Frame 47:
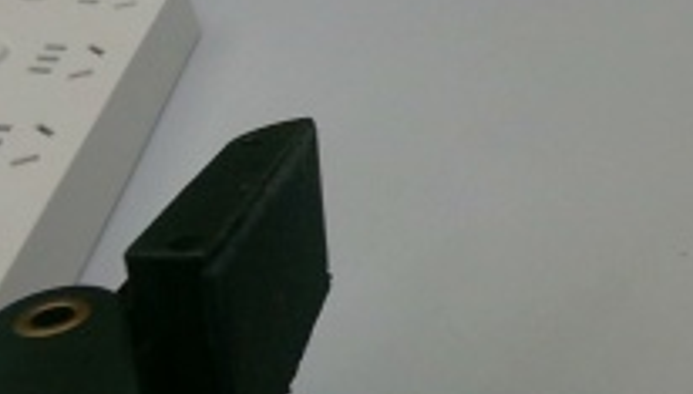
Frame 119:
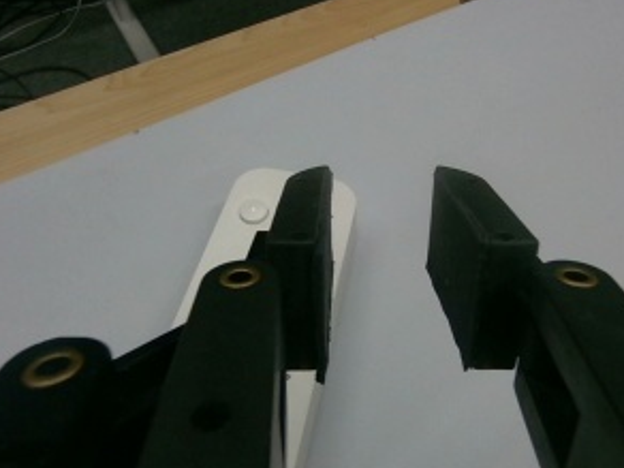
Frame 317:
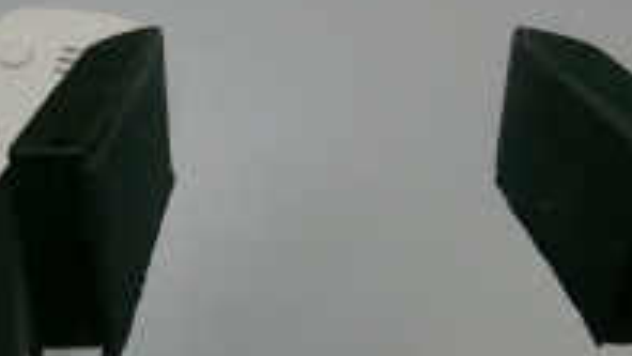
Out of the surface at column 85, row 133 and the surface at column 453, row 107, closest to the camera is the surface at column 85, row 133.
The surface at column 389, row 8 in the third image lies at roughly 37.5 cm from the camera.
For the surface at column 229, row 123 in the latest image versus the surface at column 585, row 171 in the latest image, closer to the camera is the surface at column 585, row 171 in the latest image.
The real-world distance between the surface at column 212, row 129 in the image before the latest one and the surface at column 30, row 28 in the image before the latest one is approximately 163.1 cm.
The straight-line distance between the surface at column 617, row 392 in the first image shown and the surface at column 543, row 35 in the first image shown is 18.0 cm.
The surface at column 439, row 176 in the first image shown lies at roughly 27.2 cm from the camera.
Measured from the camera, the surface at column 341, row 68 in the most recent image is 34.5 cm away.
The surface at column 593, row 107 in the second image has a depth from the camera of 32.8 cm.
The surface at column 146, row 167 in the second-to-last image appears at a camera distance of 30.8 cm.
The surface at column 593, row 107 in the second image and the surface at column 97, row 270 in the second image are 35.3 cm apart.
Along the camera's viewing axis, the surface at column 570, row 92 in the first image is 29.8 cm out.
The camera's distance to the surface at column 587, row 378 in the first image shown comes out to 21.0 cm.
